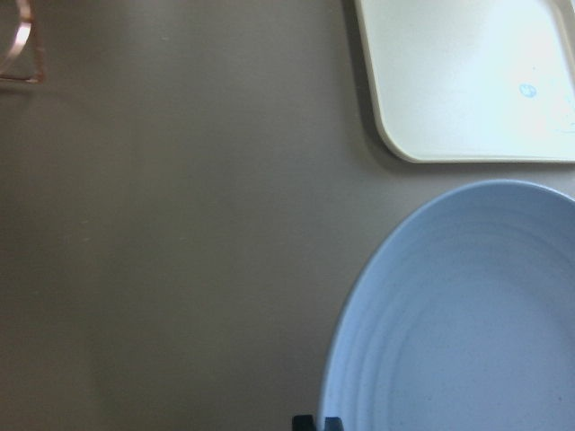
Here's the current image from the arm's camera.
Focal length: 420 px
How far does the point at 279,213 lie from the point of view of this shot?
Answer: I'd say 10.5in.
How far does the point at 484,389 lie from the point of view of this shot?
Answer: I'd say 7.6in.
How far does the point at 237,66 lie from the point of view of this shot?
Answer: I'd say 10.9in.
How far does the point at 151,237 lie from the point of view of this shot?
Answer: I'd say 9.1in.
